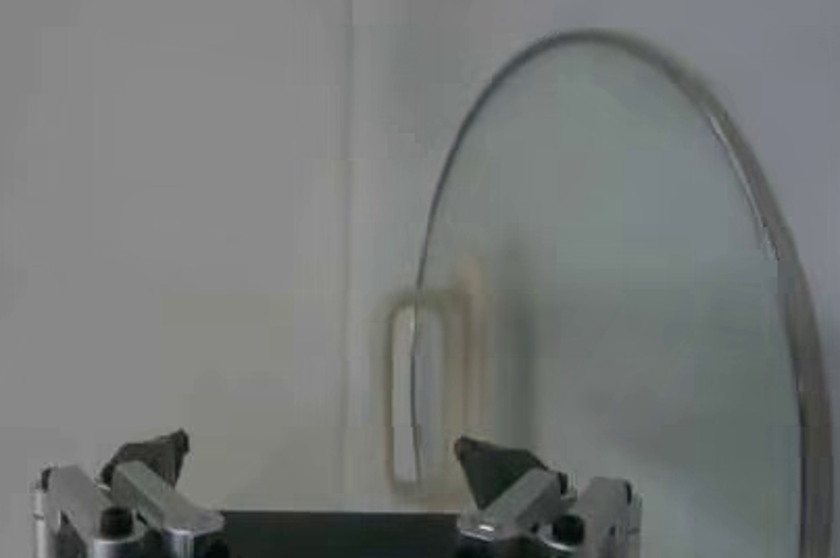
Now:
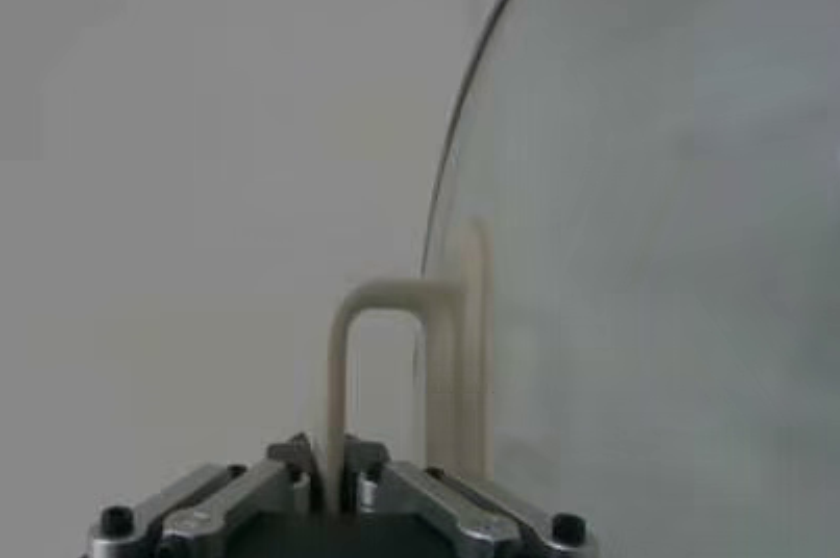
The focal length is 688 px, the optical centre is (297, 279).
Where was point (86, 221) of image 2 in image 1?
out of view
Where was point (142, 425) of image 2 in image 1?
[10, 450]
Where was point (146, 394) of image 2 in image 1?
[16, 421]
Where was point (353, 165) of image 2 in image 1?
[218, 228]
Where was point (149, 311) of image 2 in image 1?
[24, 345]
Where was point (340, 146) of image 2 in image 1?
[208, 211]
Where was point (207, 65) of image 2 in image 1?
[93, 132]
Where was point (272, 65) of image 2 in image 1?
[151, 136]
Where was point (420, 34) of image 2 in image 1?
[283, 120]
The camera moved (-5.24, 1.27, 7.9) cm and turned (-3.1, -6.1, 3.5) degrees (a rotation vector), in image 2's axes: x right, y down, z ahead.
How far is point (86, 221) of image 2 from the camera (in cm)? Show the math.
In image 1: out of view, so can't triangulate
Estimated depth ≈ 52.4 cm
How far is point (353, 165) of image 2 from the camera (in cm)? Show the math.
In image 1: (218, 228)
Lens distortion: small
Corrected for the turn = (218, 228) rotated by (3.1, 6.1, -3.5) degrees = (287, 194)
Disparity in x = 287 - 353 = -66 px
Pixels from centre = 287 - 297 = -10 px
Depth = (focal length × move right - pixels from centre × move ahead) / disparity = (688 × (-5.24) - (-10) × 7.9) / (-66) = (-3605.12 - (-79)) / (-66) = -3526.12 / (-66) = 53.4 cm
